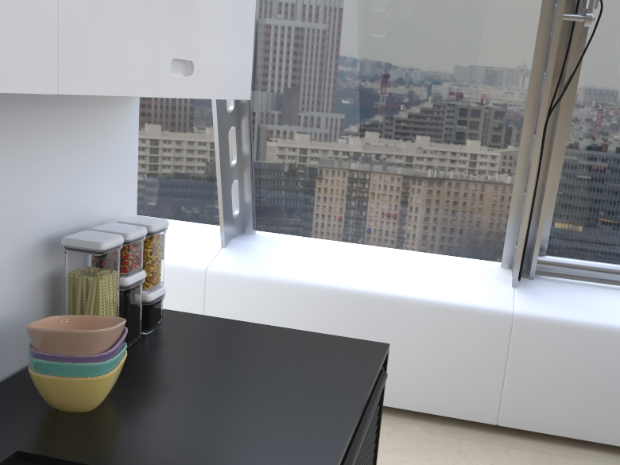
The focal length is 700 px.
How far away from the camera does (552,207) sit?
138 inches

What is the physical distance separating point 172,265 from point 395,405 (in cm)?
134

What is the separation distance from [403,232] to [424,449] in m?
1.18

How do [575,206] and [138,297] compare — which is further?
[575,206]

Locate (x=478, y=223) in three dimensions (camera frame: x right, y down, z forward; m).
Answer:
(0.89, -0.05, 3.68)

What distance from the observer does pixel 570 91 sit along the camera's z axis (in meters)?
3.24

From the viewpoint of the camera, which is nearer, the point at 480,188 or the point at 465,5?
the point at 465,5

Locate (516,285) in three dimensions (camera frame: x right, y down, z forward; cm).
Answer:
(102, 26, 344)

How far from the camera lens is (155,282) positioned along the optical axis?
1998 millimetres

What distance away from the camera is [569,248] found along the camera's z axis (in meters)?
3.60

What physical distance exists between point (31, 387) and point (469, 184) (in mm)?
2527

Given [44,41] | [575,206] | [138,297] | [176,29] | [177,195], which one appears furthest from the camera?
[177,195]

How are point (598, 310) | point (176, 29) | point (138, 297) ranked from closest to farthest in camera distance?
point (176, 29) < point (138, 297) < point (598, 310)

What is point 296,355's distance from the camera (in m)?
1.92

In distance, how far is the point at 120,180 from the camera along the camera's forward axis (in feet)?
6.80

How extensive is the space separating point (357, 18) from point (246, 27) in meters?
1.57

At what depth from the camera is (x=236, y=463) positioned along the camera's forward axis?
1.35 meters

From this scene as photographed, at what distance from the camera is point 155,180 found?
161 inches

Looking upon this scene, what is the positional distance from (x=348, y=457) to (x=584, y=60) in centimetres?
241

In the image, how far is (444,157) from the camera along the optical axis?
11.7 feet

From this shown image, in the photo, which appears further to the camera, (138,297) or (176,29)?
(138,297)

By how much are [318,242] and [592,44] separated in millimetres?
1729

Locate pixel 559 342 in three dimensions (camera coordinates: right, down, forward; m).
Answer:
(1.17, 0.51, 3.22)
